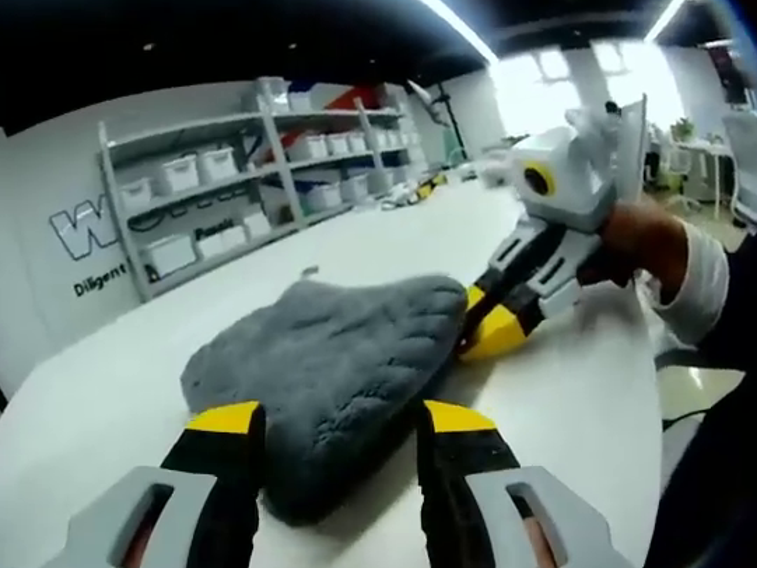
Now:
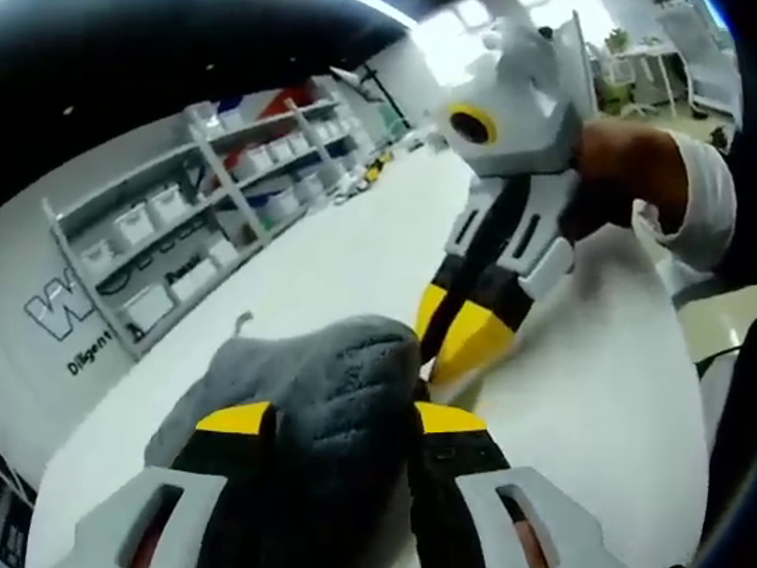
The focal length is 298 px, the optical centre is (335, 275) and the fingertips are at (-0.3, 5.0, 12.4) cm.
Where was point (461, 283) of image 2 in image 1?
[497, 291]
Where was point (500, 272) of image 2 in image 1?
[527, 290]
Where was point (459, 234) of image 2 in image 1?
[501, 254]
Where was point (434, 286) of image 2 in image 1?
[475, 287]
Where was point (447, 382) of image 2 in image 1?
[473, 356]
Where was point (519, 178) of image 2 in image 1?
[558, 226]
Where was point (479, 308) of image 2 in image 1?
[507, 312]
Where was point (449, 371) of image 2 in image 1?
[477, 348]
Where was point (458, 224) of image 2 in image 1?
[502, 247]
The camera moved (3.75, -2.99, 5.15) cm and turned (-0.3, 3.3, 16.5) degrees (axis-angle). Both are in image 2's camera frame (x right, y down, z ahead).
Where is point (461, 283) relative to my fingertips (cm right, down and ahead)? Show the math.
Same point in image 1: (497, 291)
Lens distortion: too large to triangulate
Depth ≈ 15.7 cm
Right of the camera ≈ 7.1 cm
Down from the camera ≈ 0.4 cm
Offset = (right, down, depth) - fingertips = (7.1, 0.4, 15.7) - (-0.3, 5.0, 12.4) = (7.4, -4.6, 3.3) cm
Between the fingers? no
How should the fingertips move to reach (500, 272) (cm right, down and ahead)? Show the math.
Same point in image 1: (527, 290)
Lens distortion: too large to triangulate
Depth ≈ 13.0 cm
Right of the camera ≈ 8.1 cm
Down from the camera ≈ -0.2 cm
Offset = (right, down, depth) - fingertips = (8.1, -0.2, 13.0) - (-0.3, 5.0, 12.4) = (8.4, -5.2, 0.6) cm
Between the fingers? no
